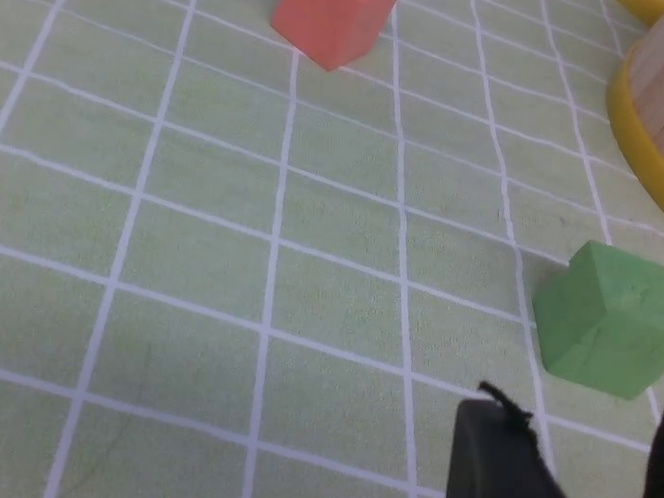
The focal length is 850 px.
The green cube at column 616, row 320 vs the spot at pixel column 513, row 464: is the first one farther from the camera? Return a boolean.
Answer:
true
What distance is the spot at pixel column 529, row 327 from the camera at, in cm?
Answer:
Looks like 31.1 centimetres.
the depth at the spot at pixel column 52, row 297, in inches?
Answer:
Its depth is about 9.1 inches.
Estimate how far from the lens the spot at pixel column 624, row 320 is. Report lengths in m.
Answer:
0.282 metres or so.
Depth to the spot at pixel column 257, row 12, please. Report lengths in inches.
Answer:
Maybe 14.7 inches.
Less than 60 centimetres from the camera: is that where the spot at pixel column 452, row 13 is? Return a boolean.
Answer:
true
